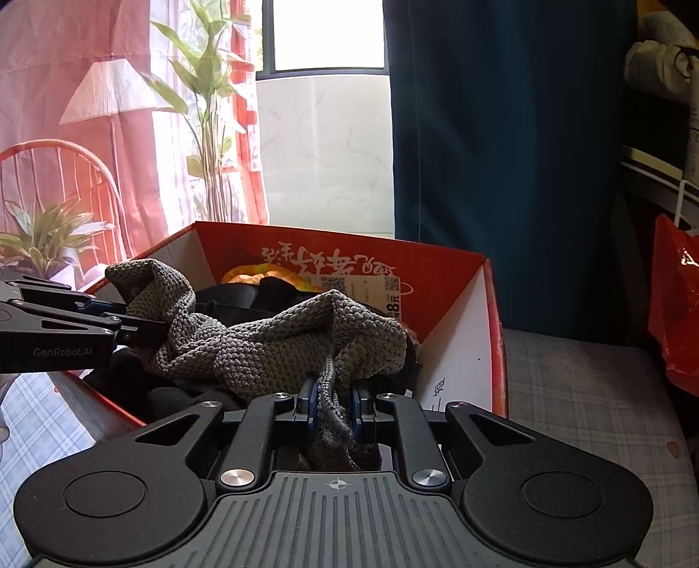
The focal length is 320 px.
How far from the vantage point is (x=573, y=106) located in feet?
0.696

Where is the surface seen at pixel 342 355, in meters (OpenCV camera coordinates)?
(0.003, 0.020, 0.131)

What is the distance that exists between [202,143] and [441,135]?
639 millimetres

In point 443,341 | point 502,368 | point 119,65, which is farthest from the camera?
point 119,65

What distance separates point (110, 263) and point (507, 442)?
0.724m

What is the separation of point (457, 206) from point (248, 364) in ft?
1.053

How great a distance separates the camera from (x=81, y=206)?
464 millimetres

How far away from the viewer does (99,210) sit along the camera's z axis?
50.5cm

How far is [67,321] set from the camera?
0.121 metres

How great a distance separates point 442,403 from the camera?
0.185m

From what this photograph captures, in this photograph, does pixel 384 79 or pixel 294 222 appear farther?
pixel 294 222

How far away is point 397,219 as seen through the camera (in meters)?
0.398

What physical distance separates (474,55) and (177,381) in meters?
0.405

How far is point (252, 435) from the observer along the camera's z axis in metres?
0.071

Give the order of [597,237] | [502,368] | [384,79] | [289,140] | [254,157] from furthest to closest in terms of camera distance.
[289,140] > [384,79] > [254,157] > [597,237] > [502,368]

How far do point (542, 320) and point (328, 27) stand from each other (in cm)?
206.4

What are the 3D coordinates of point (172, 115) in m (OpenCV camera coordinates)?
(-0.373, -0.440, 0.594)

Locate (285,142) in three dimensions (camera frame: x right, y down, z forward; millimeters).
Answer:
(-295, -997, 1802)

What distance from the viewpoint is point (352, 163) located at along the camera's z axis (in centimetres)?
184.3

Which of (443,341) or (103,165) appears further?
(103,165)

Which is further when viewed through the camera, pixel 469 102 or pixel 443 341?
pixel 469 102

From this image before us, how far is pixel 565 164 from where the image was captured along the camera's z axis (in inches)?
9.95

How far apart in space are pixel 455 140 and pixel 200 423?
370 mm
